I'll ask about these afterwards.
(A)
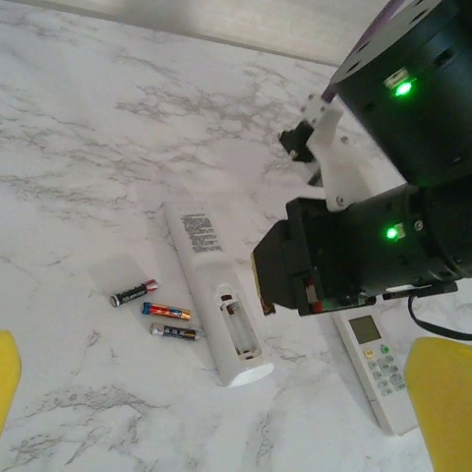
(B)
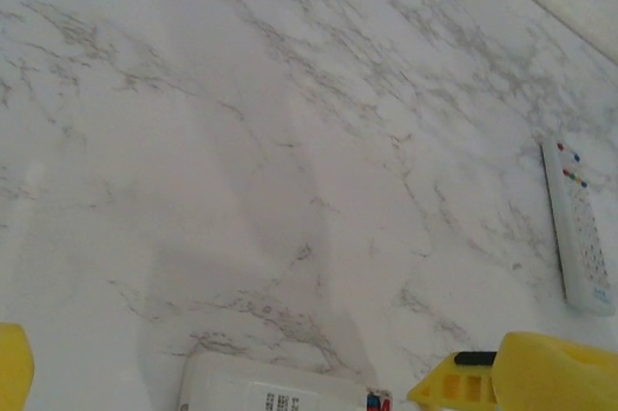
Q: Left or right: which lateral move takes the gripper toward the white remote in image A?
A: right
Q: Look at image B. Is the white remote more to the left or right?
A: right
